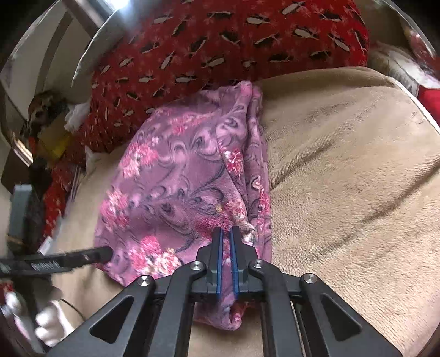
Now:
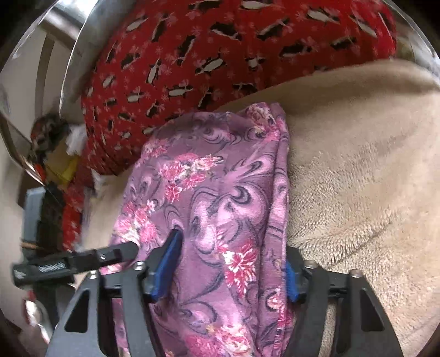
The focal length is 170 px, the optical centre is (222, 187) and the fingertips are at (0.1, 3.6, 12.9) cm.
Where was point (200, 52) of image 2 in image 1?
[208, 51]
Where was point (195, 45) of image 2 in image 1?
[205, 45]
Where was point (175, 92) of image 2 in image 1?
[181, 79]
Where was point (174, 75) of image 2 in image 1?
[183, 65]
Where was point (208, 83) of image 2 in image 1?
[209, 75]
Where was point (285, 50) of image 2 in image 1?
[272, 57]
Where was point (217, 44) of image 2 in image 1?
[222, 46]
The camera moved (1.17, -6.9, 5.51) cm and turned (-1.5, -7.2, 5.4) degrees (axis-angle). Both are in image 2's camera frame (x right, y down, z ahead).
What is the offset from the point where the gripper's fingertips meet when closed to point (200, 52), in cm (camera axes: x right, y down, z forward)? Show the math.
Match in image 1: (208, 51)
Lens distortion: too large to triangulate
Depth ≈ 19.5 cm
Right of the camera ≈ -3.4 cm
Down from the camera ≈ -20.5 cm
Offset = (right, down, depth) − fingertips = (-3.4, -20.5, 19.5) − (0.1, 3.6, 12.9) = (-3.5, -24.1, 6.6) cm
Between the fingers? no
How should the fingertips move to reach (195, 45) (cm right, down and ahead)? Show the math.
Match in image 1: (205, 45)
Lens distortion: too large to triangulate
Depth ≈ 18.6 cm
Right of the camera ≈ -4.2 cm
Down from the camera ≈ -21.4 cm
Offset = (right, down, depth) − fingertips = (-4.2, -21.4, 18.6) − (0.1, 3.6, 12.9) = (-4.3, -25.0, 5.7) cm
Between the fingers? no
